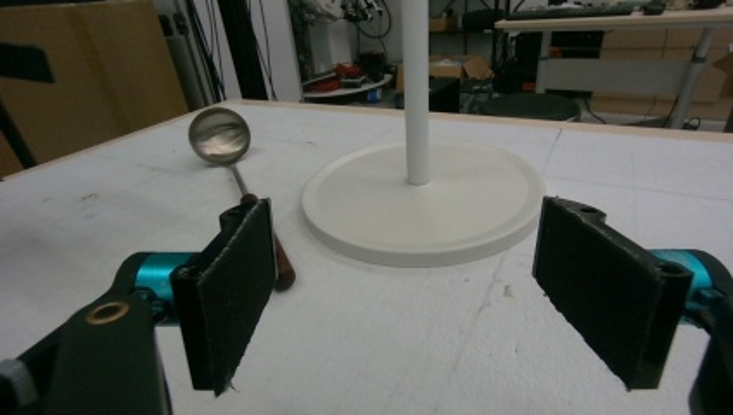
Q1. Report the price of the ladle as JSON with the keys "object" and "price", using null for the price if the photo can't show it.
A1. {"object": "ladle", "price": null}

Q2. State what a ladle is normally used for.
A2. Scooping and serving liquids like soup.

Q3. I want to know how far pixel <123, 140> is from the ladle bowl @ <218, 137>. Report lengths in cm.
A3. 24.9 centimetres

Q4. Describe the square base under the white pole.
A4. The base is round, not square.

Q5. I want to know how far pixel <123, 140> is from the camera. Report lengths in cm.
A5. 58.3 centimetres

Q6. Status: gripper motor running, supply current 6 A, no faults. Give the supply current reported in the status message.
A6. 6 A

Q7. Is the ladle bowl @ <218, 137> out past 31 centimetres from the camera?
A7. yes

